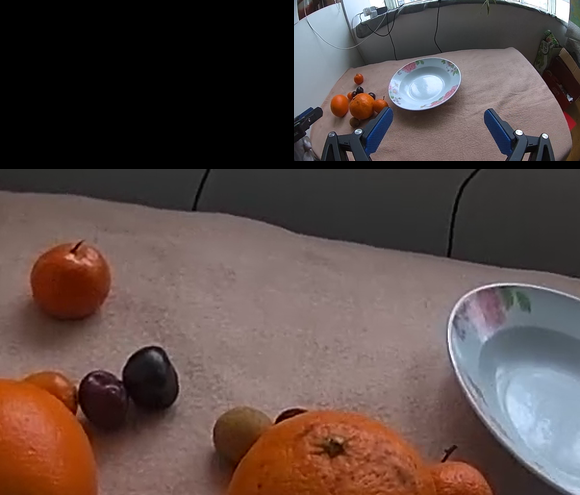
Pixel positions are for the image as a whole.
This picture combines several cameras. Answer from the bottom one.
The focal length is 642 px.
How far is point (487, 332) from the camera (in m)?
0.338
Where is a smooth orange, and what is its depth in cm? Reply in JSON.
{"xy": [3, 479], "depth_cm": 17.9}
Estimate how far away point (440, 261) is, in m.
0.439
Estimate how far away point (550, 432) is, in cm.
30.6
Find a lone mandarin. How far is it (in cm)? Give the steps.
Location: (69, 280)
Edges: (29, 280), (111, 280)
Size in pixels = 111 - 29 = 82 px
Physical size ~ 4.2 cm
Distance = focal length * physical size / size in pixels = 642 * 4.2 / 82 = 32.9 cm
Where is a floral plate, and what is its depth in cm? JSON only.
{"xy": [472, 340], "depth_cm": 32.5}
